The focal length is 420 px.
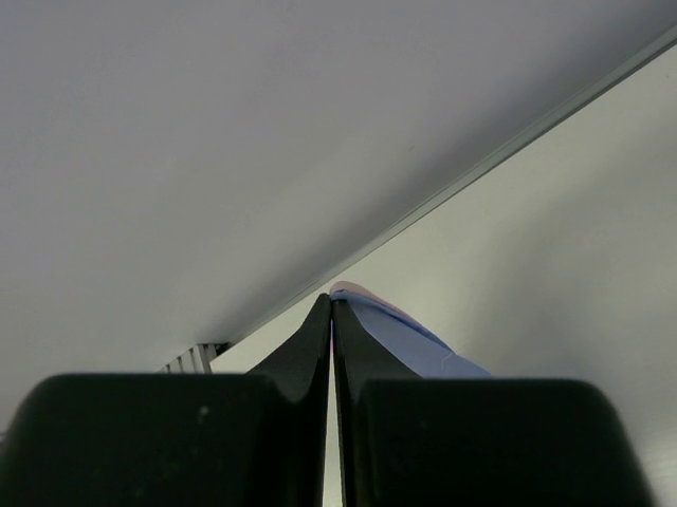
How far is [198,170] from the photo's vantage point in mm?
283

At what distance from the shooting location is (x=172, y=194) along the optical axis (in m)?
0.295

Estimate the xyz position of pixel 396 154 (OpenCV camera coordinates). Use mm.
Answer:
(48, -85, 349)

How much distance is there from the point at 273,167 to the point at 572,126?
236 mm

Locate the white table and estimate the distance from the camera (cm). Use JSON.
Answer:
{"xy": [592, 264], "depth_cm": 30.4}

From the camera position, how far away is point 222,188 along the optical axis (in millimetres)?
308

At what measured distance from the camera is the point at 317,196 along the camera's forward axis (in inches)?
14.35

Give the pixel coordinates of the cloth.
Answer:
[418, 342]

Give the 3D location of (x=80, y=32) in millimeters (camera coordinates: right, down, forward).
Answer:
(-114, -99, 181)

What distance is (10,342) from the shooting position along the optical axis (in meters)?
0.389

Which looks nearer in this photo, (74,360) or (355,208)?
(355,208)

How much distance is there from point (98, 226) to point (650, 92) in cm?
40.8

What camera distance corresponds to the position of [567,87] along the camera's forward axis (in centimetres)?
33.7

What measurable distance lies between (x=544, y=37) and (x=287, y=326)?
0.362 metres

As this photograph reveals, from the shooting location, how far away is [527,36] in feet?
0.923

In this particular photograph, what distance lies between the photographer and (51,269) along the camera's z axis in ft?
1.045

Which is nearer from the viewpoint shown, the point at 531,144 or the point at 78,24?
the point at 78,24

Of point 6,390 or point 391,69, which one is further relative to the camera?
point 6,390

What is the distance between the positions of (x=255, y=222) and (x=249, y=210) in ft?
0.064
